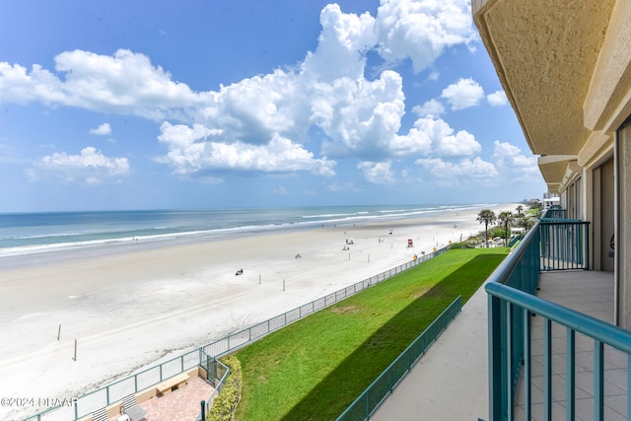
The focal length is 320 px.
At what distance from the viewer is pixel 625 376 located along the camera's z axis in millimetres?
2863

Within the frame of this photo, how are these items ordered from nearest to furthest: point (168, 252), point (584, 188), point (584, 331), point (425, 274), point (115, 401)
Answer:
point (584, 331)
point (584, 188)
point (115, 401)
point (425, 274)
point (168, 252)

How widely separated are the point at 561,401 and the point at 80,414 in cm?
1212

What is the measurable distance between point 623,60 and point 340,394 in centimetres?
898

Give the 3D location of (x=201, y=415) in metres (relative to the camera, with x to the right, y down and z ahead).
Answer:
(-2.96, 5.33, 8.43)

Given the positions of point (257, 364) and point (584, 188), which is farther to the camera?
point (257, 364)

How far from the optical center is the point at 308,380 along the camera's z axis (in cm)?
974

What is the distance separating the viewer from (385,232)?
58750 mm

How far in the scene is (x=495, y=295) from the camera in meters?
1.72

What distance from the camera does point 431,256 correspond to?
29312mm

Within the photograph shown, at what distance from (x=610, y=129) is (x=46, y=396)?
1598cm

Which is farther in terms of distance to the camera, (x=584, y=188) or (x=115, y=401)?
(x=115, y=401)

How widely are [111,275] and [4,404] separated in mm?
18855

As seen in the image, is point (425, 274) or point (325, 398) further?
point (425, 274)

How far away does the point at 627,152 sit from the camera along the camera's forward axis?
3578mm

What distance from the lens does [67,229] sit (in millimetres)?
79375

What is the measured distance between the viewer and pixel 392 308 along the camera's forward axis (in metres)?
14.9

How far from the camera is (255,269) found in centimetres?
2855

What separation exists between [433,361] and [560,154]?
5848mm

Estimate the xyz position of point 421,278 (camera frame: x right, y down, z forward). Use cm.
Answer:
(646, 415, 1977)

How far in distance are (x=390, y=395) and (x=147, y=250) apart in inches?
1648

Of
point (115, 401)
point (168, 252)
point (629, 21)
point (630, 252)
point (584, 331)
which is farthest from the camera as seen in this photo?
point (168, 252)

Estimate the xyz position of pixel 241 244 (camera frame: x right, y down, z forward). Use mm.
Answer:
(-10459, 4710, 45562)
